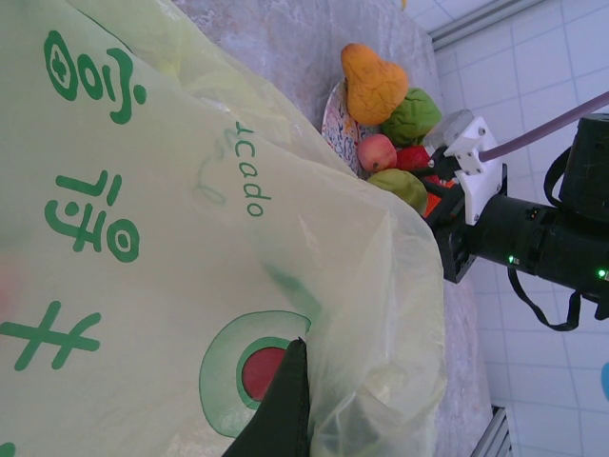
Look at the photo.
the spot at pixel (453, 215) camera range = 30.4 cm
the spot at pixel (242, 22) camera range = 31.6 cm
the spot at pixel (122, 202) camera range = 21.1 cm
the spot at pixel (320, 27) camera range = 40.7 cm
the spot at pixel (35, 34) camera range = 19.2 cm
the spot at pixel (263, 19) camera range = 33.7 cm
